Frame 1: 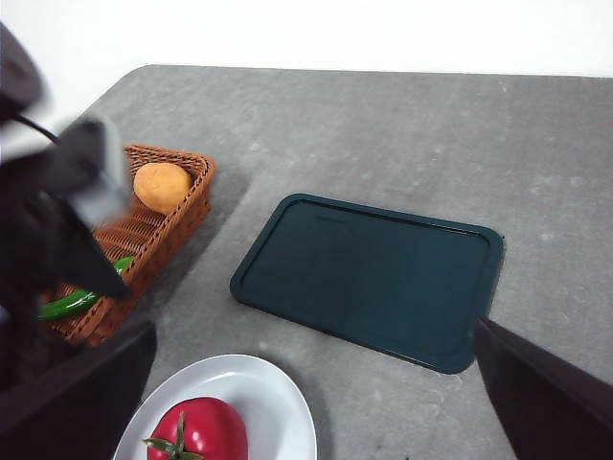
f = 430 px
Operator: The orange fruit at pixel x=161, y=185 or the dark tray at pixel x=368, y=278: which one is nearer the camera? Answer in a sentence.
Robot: Out of the orange fruit at pixel x=161, y=185 and the dark tray at pixel x=368, y=278, closest to the camera is the dark tray.
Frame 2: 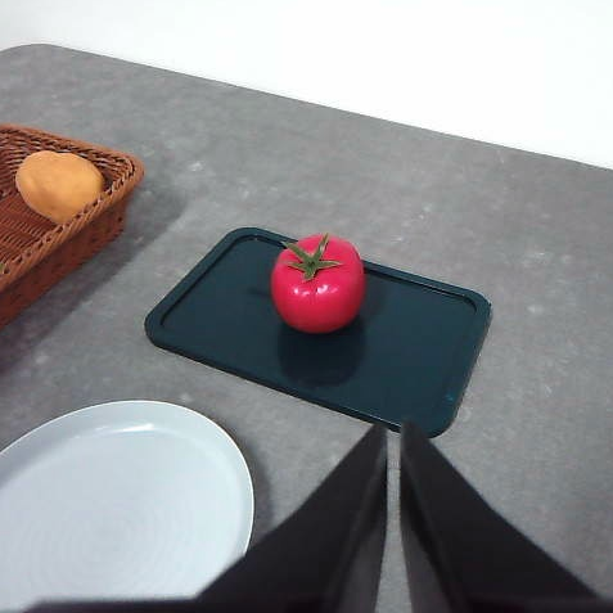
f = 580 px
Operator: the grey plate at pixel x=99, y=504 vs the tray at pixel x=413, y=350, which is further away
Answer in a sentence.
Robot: Given the grey plate at pixel x=99, y=504 and the tray at pixel x=413, y=350, the farther one from the lens is the tray.
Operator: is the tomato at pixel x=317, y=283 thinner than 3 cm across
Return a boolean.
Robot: false
